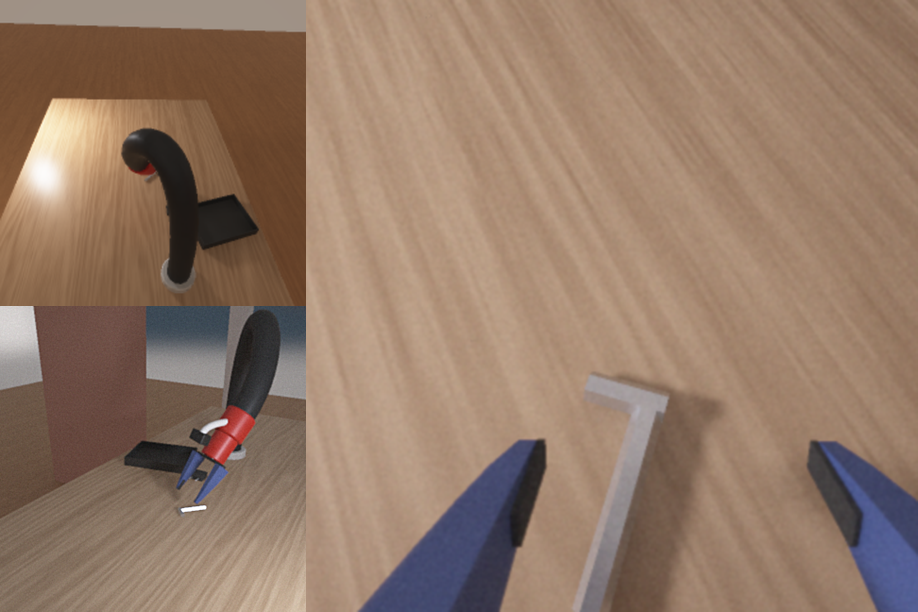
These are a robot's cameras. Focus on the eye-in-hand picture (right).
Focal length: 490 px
Question: Distance of point (769, 338) from the lens?
Answer: About 0.167 m

Question: Measure how much further back point (466, 214) is relative to the hex key seen at (620, 488).
Answer: About 0.051 m

Question: So how far away from us is point (786, 480) in this picture?
Answer: About 0.148 m

Question: Find the distance between point (786, 485) and the camera.
Answer: About 0.148 m

Question: How much distance separates the camera from point (359, 409)?
Answer: About 0.166 m

Question: What depth would a depth sensor at the camera report for point (780, 314)?
Answer: About 0.170 m

Question: Say the depth of point (499, 299).
Answer: About 0.179 m

